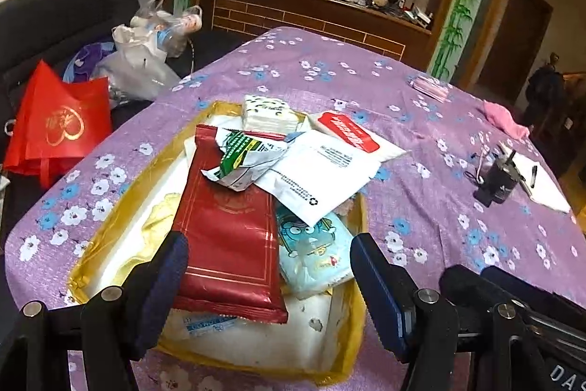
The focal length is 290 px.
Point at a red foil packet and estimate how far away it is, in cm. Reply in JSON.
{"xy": [228, 228], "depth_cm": 17.6}
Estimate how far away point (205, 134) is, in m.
0.250
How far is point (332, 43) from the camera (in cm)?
74.7
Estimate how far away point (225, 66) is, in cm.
49.1
